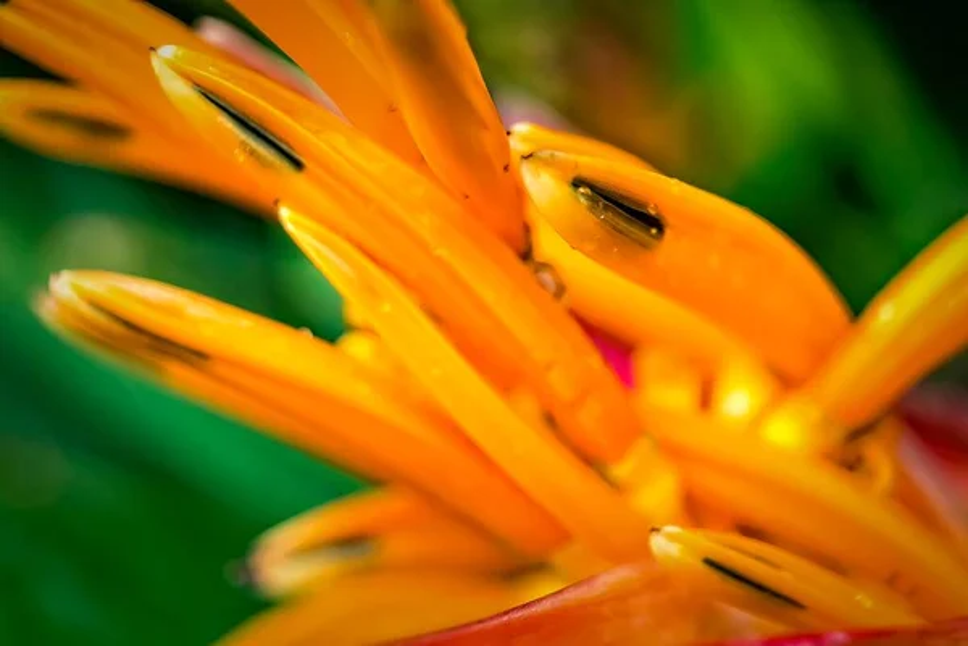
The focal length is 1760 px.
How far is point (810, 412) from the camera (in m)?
0.09
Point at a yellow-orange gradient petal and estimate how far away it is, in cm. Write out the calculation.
Location: (294, 393)
Edges: (57, 276), (560, 533)
Size in the image = sqrt((560 - 57)^2 + (533 - 276)^2) = 565 px
Actual size ≈ 2.8 cm
Distance from the camera = focal length * actual size / size in the image = 1760 * 2.8 / 565 = 8.7 cm
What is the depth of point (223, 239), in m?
0.11
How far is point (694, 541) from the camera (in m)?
0.08
